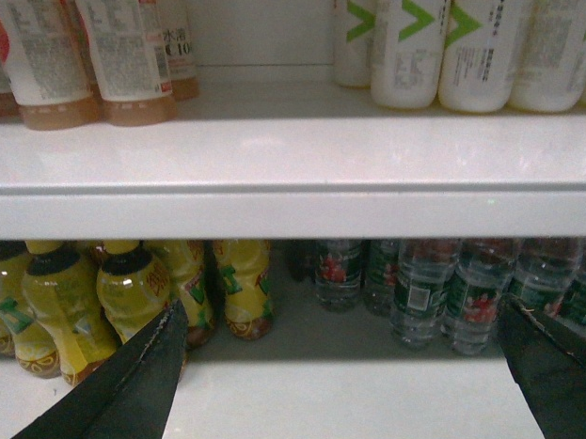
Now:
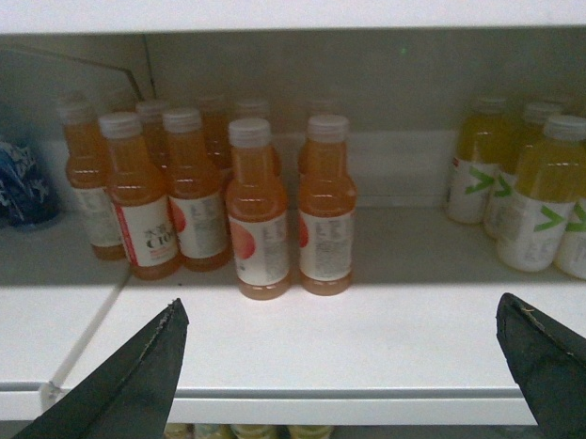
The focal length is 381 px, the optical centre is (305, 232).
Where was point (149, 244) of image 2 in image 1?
out of view
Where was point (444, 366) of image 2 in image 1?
[227, 164]
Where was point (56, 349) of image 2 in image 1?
out of view
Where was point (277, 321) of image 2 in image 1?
[47, 142]
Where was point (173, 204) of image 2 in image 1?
out of view
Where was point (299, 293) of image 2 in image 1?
[102, 129]
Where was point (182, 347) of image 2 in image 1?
on the gripper
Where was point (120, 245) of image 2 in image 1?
out of view
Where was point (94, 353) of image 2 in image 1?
out of view
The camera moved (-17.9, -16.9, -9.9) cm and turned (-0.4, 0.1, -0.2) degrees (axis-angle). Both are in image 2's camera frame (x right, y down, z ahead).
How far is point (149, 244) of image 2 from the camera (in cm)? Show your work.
In image 1: out of view, so can't triangulate
Depth by eye: about 43.1 cm
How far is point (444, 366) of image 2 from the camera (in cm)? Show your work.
In image 1: (227, 164)
Lens distortion: small
Without the rotation = (227, 164) rotated by (0.4, -0.1, 0.2) degrees = (226, 161)
Shift in x = 226 - 444 = -218 px
Pixels from centre = 226 - 305 = -79 px
Depth = (focal length * move right - pixels from centre * move ahead) / shift = (381 * (-17.9) - (-79) * (-9.9)) / (-218) = (-6819.9 - 782.1) / (-218) = -7602 / (-218) = 34.9 cm
